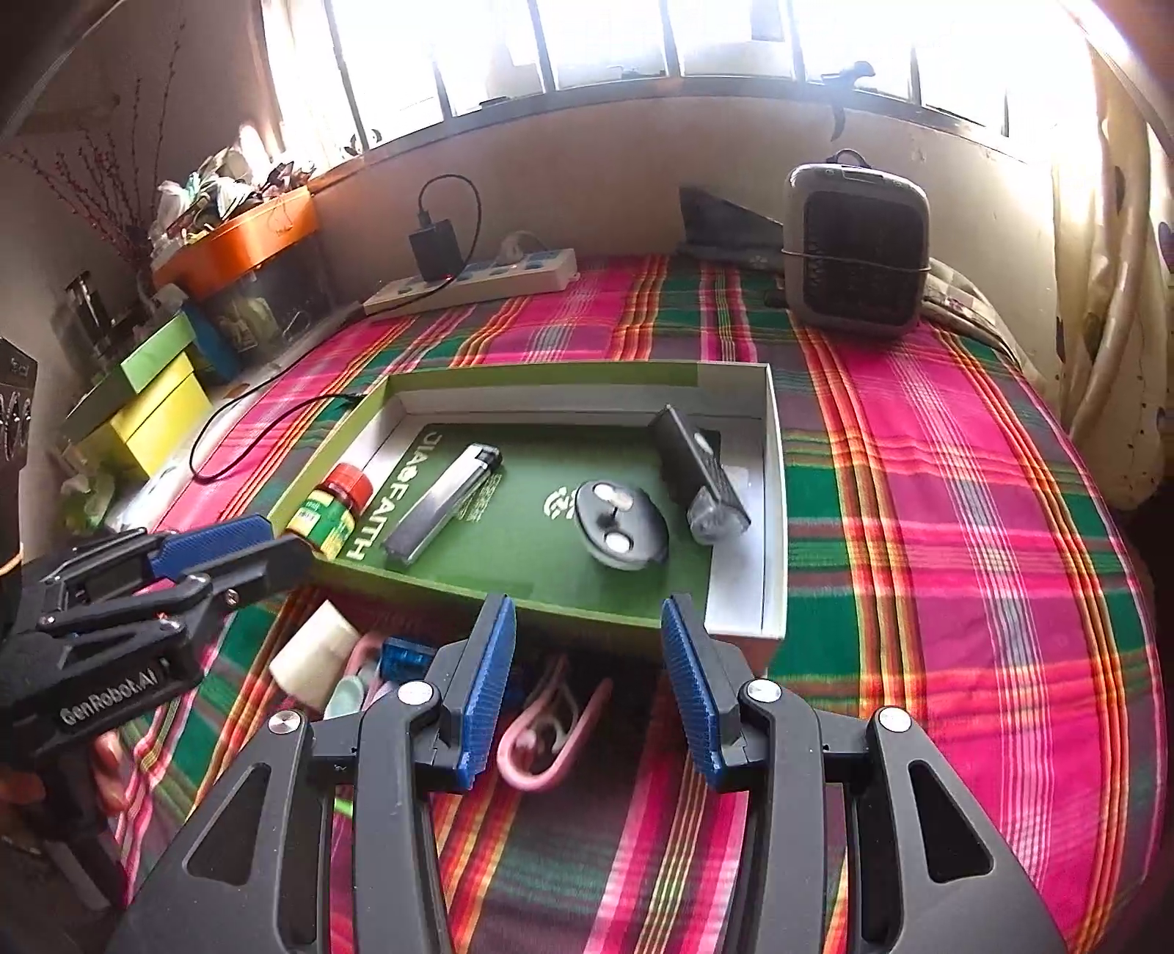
Give the round fob's coordinates in the camera frame, in centimeters, with axes x right, y down, z forward. [1.4, 1.3, 17.7]
Relative to the camera, where is the pink clip? Axes are x right, y down, z forward; units are centimeters. [-1.1, 8.0, 13.1]
With axes x right, y down, z forward, give the vector in centimeters that goes from the camera to the black remote. [4.5, -0.9, 17.9]
